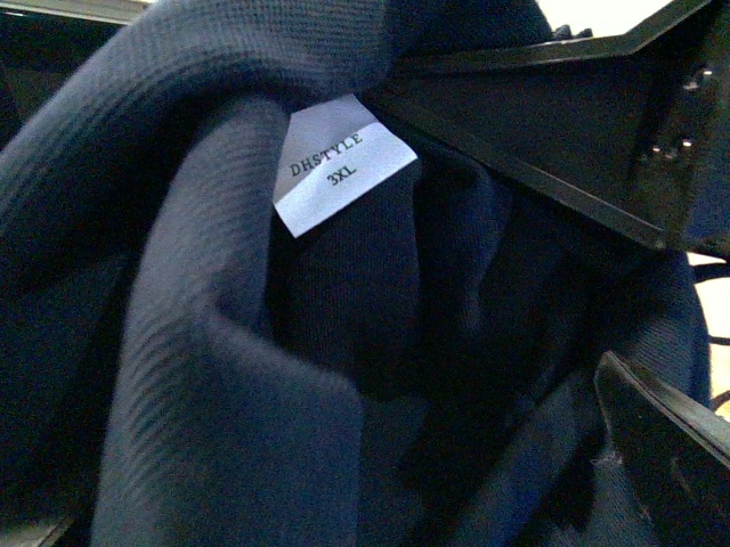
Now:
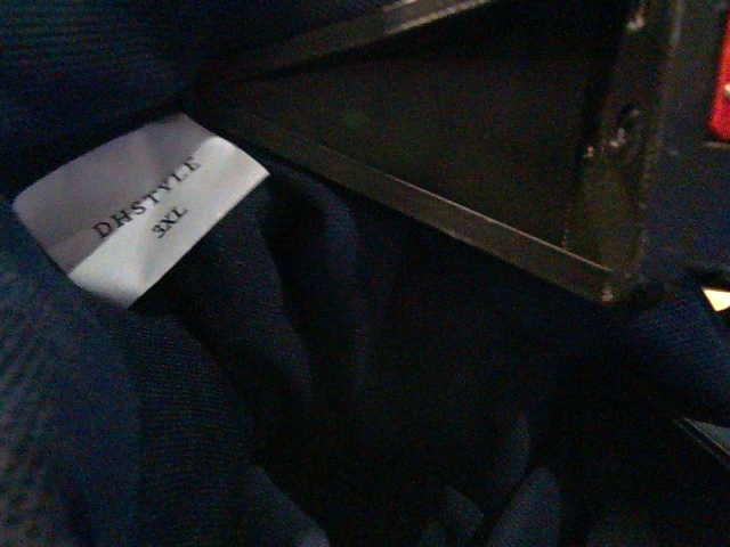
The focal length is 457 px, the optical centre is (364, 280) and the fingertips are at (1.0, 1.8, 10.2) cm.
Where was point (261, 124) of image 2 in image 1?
[418, 111]
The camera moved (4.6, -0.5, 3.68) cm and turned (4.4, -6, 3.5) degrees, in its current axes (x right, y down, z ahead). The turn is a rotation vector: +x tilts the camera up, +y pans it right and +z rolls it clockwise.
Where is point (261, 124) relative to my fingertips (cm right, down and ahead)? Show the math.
In image 1: (418, 111)
Lens distortion: small
With the camera's turn undone = (418, 111) rotated by (-4.4, 6, -3.5) degrees = (456, 143)
Disparity in x = 456 - 261 = 195 px
Pixels from centre = 456 - 364 = 92 px
Depth = (focal length × move right - pixels from centre × move ahead) / disparity = (457 × 4.6 - 92 × 3.68) / 195 = (2102.2 - 338.56) / 195 = 1763.64 / 195 = 9.0 cm
Right of the camera = (x - centre x) × depth / focal length = (261 - 364) × 9.0 / 457 = -2.0 cm
Down from the camera = (y - centre y) × depth / focal length = (124 - 280) × 9.0 / 457 = -3.1 cm
From the fingertips = (right, down, depth) - fingertips = (-2.0, -3.1, 9.0) - (1.0, 1.8, 10.2) = (-3.0, -4.9, -1.2) cm
Is that point where the fingertips would close? no
